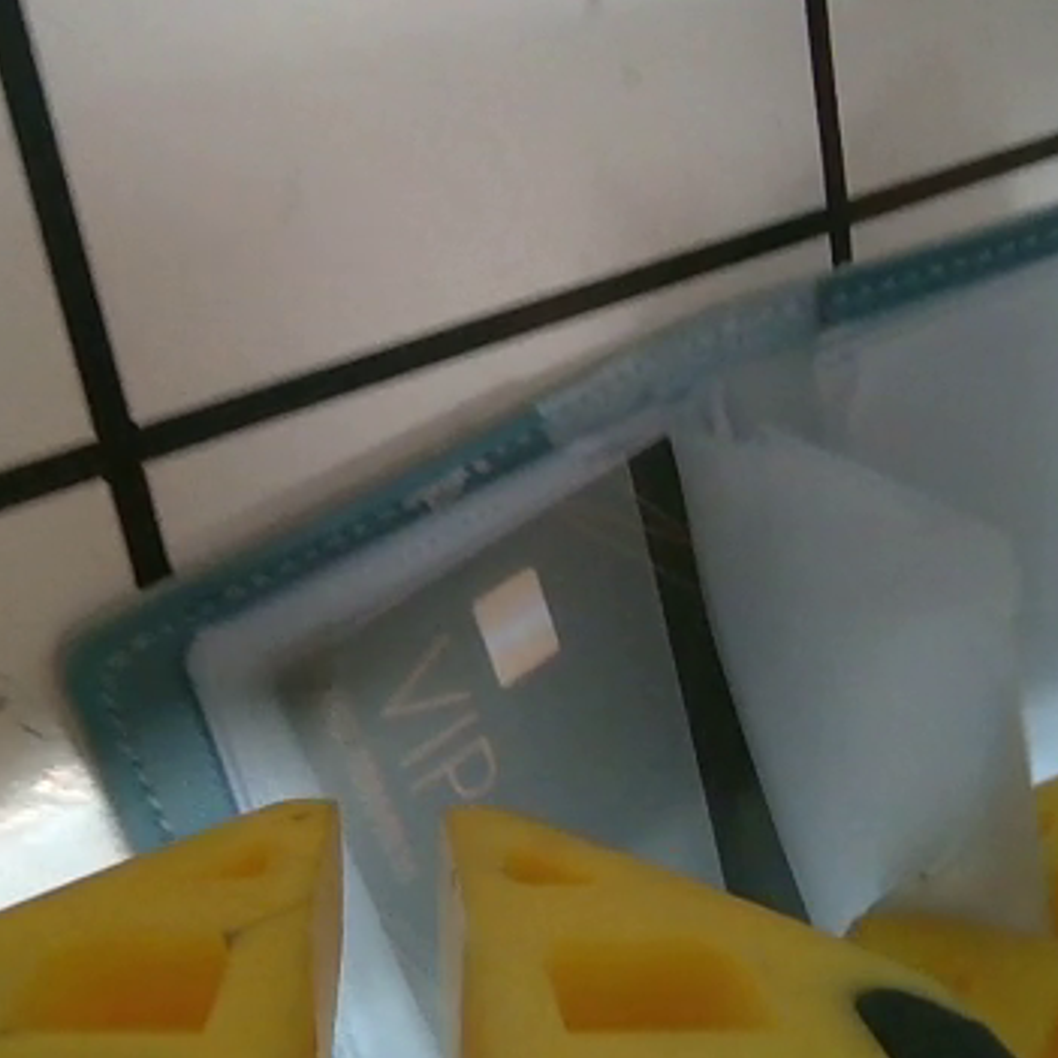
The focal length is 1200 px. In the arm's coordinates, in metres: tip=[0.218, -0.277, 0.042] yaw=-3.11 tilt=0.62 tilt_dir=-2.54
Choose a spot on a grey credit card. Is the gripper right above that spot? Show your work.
Grey credit card: at (532, 694)
Where the gripper would land: (230, 729)
Offset right in the picture ~ 0.036 m
Offset up in the picture ~ -0.002 m
Picture right, in the arm's axes = (cos(yaw), sin(yaw)) = (cos(-3.11), sin(-3.11)) = (-1.000, -0.032)
Picture up, in the arm's axes = (-sin(yaw), cos(yaw)) = (0.032, -1.000)
Move = offset right * picture right + offset up * picture up = 0.036 * (-1.000, -0.032) + (-0.002) * (0.032, -1.000) = (-0.036, 0.001) m
Goal = tip + move = (0.218, -0.277) + (-0.036, 0.001) = (0.182, -0.276) m
Distance to move = sqrt((-0.036)**2 + 0.001**2) = 0.036 m
Lined up (within 0.02 m)? 0.036 >= 0.02, so no
